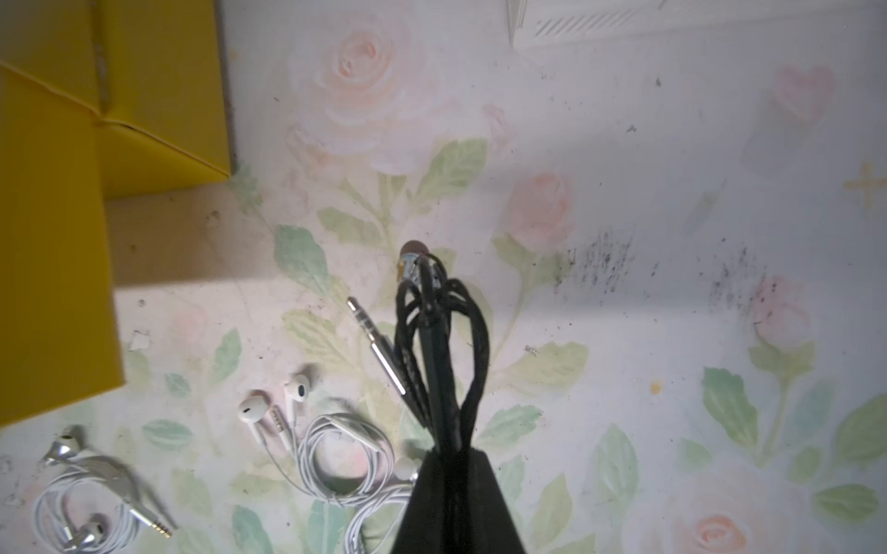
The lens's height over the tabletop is 8.1 in.
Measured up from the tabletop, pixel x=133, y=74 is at 2.7 in.
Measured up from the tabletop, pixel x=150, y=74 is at 2.4 in.
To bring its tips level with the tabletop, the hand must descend 4.4 in.
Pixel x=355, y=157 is 0.0 in above the tabletop.
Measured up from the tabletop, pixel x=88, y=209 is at 3.3 in.
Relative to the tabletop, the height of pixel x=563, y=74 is 0.0 in.
